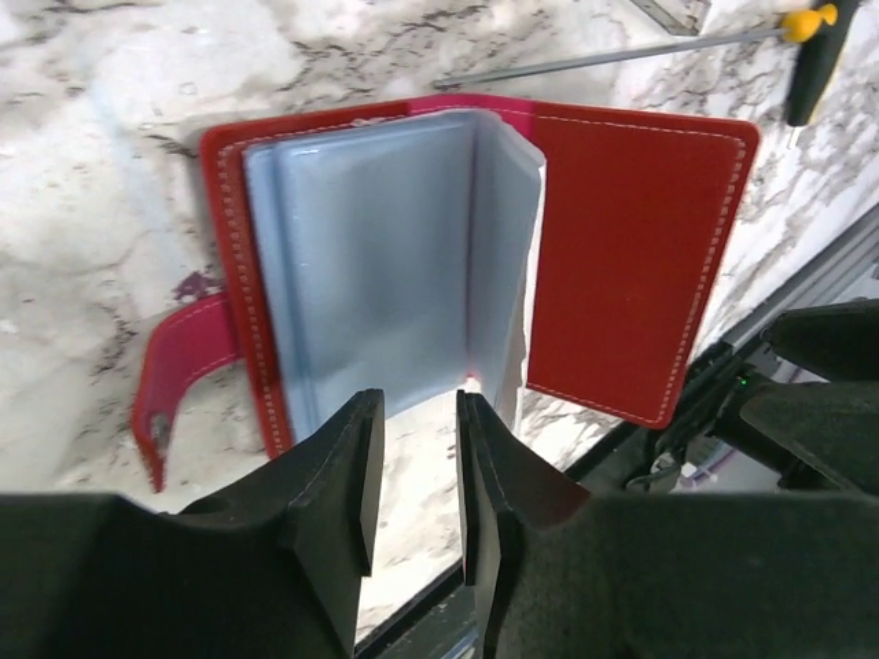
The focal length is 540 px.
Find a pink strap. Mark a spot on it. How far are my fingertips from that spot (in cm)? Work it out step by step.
Where the fingertips would meet: pixel (419, 404), depth ≈ 14.9 cm
Pink strap: pixel (194, 342), depth ≈ 13.8 cm
Forward = object depth - fingertip depth = 13.8 - 14.9 = -1.1 cm
Right of the fingertips ≈ -5.8 cm
Down from the fingertips ≈ -1.7 cm
Distance = sqrt(forward^2 + right^2 + down^2) = sqrt((-1.1)^2 + (-5.8)^2 + (-1.7)^2) = 6.1 cm
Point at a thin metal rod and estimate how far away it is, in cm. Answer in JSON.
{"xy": [606, 58], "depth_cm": 18.9}
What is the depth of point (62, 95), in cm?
10.4
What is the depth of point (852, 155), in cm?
39.9
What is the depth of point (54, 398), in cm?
12.8
